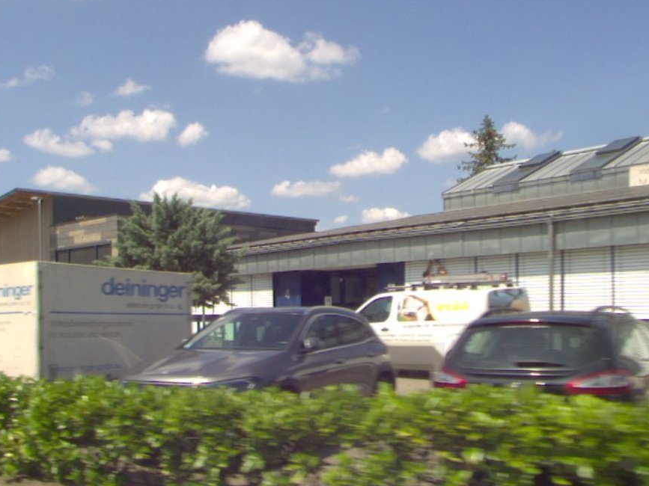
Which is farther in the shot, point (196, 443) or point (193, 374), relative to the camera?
point (193, 374)

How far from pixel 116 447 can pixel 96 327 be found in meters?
3.22

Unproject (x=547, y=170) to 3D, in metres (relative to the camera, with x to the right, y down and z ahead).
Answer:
(7.87, -2.39, 26.69)

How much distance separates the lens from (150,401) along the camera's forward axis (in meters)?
5.80

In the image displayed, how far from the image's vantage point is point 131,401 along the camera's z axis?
579 cm

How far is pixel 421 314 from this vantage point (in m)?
15.4

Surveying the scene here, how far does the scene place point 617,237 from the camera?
15.2 metres

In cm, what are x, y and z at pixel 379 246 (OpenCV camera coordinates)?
(148, 11, 1988)

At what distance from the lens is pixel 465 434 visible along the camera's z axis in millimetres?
4429

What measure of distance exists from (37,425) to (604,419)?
4679mm

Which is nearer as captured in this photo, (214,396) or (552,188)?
(214,396)

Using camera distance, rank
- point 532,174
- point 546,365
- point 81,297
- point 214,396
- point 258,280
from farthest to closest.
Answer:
point 532,174 > point 258,280 > point 81,297 > point 546,365 > point 214,396

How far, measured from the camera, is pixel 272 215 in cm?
5899

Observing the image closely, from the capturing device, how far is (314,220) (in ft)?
207

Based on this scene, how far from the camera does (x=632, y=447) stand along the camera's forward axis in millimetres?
3922

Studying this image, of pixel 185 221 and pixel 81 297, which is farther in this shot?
pixel 185 221

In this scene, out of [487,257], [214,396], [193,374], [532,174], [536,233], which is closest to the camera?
[214,396]

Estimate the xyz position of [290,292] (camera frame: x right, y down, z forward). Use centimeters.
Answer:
(-109, 152, 2323)

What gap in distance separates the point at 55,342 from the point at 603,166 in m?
20.0

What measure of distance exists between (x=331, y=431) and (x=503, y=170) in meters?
26.3

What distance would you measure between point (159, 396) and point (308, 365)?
2329 millimetres

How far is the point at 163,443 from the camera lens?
18.6ft

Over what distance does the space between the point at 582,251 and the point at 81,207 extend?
37301mm
